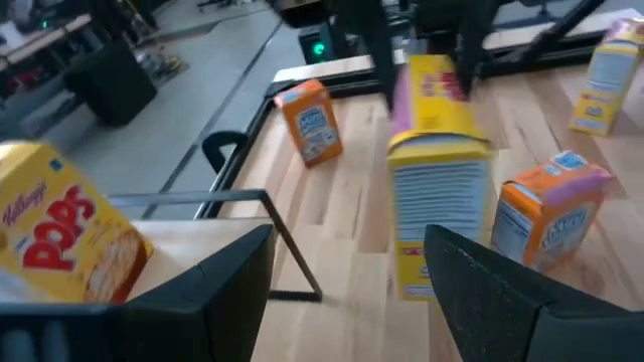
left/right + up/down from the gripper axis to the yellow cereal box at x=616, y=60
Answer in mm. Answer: Right: 324 millimeters, up: 62 millimeters
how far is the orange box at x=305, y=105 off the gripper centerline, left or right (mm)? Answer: Left: 39 millimeters
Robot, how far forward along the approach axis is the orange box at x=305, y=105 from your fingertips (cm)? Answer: 39.9 centimeters
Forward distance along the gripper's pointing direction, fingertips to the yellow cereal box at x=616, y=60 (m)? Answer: 0.301 meters
